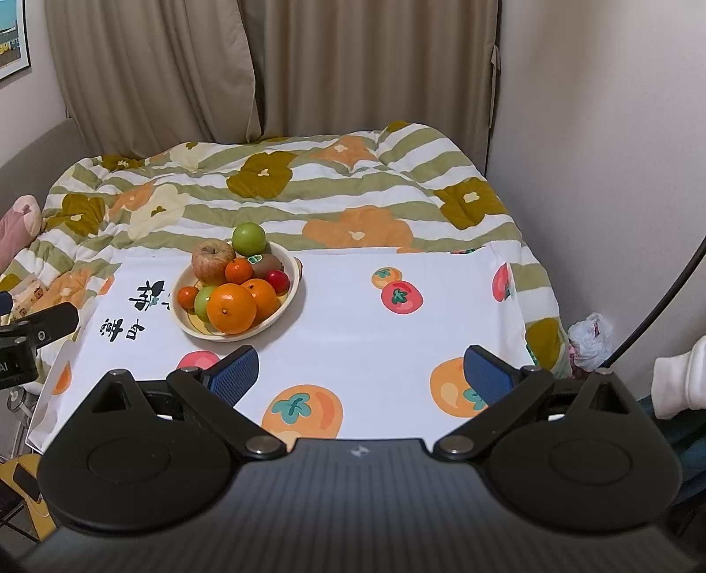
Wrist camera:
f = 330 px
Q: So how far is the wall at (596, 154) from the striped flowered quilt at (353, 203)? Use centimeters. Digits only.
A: 72.0
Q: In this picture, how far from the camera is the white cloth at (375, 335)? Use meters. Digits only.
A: 0.424
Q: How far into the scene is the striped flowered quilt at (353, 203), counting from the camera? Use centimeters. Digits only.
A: 93.8
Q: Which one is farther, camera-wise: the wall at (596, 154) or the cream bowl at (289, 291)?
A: wall
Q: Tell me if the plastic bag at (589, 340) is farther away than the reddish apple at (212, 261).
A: yes
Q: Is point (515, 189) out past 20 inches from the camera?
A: yes
